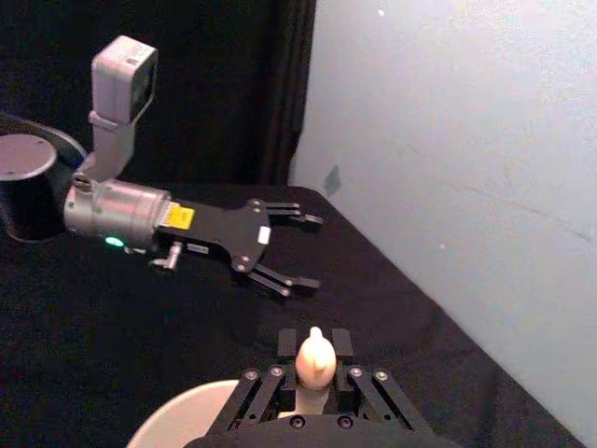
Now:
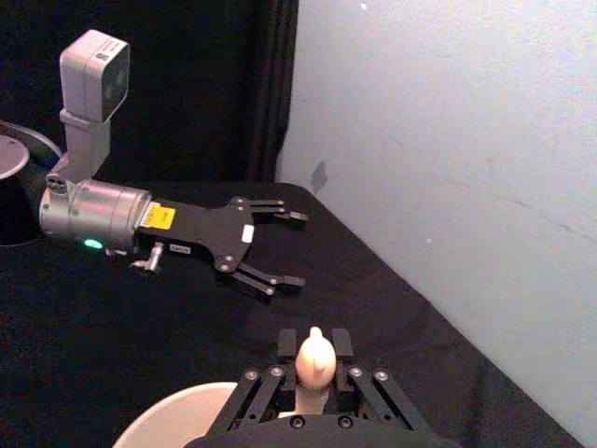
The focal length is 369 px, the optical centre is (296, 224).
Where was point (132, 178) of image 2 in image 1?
[150, 178]
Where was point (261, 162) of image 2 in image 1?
[275, 165]
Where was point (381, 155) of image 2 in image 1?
[395, 160]
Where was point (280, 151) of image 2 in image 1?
[294, 154]
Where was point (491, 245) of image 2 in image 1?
[505, 251]
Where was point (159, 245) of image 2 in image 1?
[177, 245]
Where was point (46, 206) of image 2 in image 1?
[70, 204]
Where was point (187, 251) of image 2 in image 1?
[205, 251]
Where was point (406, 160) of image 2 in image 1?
[421, 165]
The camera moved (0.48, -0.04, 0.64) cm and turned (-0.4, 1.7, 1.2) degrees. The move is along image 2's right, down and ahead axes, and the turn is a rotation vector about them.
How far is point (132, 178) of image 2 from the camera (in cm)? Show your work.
In image 1: (150, 178)
Lens distortion: small
With the camera's turn undone = (150, 178) rotated by (0.4, -1.7, -1.2) degrees = (136, 178)
Shift in x = 136 - 132 = 4 px, too small to triangulate
Depth by eye ~ 87.8 cm
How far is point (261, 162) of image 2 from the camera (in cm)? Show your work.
In image 1: (275, 165)
Lens distortion: small
With the camera's turn undone = (275, 165) rotated by (0.4, -1.7, -1.2) degrees = (263, 163)
Shift in x = 263 - 261 = 2 px, too small to triangulate
Depth by eye ~ 96.8 cm
